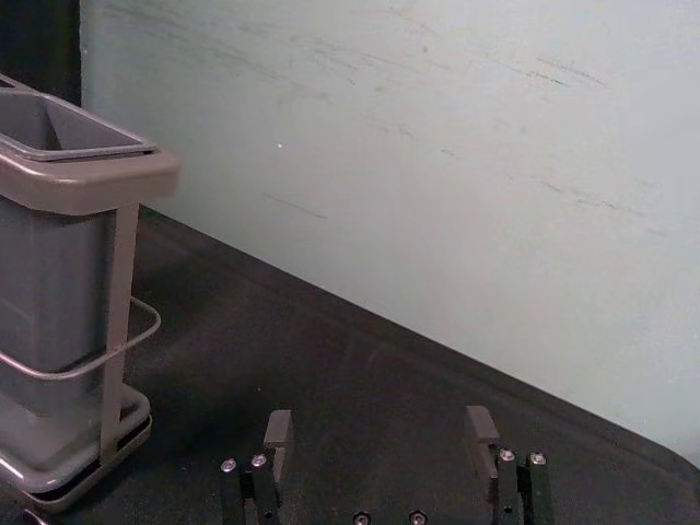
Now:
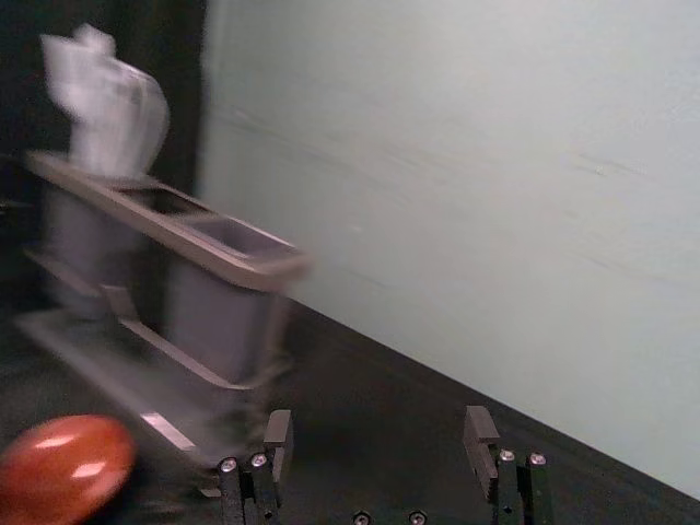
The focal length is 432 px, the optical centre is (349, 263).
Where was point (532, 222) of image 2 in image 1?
[481, 139]
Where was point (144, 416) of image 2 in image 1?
out of view
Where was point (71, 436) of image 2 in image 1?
out of view
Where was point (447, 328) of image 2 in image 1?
[385, 260]
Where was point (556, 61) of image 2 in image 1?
out of view
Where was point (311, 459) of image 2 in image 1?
[212, 449]
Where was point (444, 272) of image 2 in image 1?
[382, 198]
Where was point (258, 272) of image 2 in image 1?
[56, 179]
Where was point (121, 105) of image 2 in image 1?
out of view
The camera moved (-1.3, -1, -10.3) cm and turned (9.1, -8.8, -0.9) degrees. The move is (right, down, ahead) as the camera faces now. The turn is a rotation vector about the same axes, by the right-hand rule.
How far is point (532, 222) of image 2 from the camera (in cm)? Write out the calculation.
Same point in image 1: (481, 139)
Lens distortion: small
Corrected for the turn = (481, 139) rotated by (-9.1, 8.8, 0.9) degrees = (554, 208)
Shift in x = 554 − 532 = 22 px
Pixels from centre = 554 − 349 = 205 px
Depth = (focal length × move right − pixels from centre × move ahead) ÷ shift = (432 × (-1.3) − 205 × (-10.3)) ÷ 22 = (-561.6 − (-2111.5)) ÷ 22 = 1549.9 ÷ 22 = 70.5 cm
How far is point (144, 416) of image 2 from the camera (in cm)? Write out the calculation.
Same point in image 1: out of view, so can't triangulate
Depth ≈ 31.3 cm
